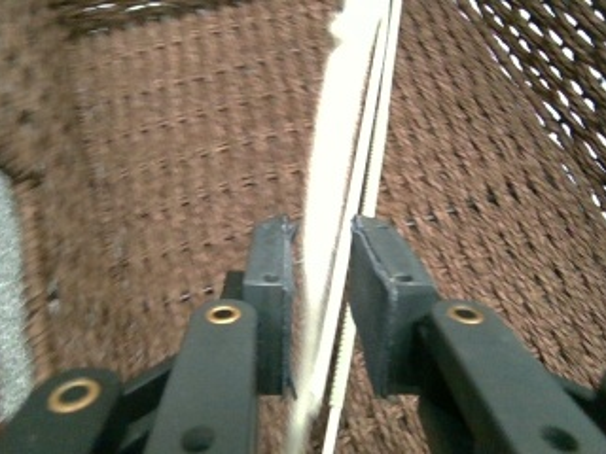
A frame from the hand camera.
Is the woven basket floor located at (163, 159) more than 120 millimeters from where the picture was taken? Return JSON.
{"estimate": true}

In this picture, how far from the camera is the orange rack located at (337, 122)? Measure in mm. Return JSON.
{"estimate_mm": null}

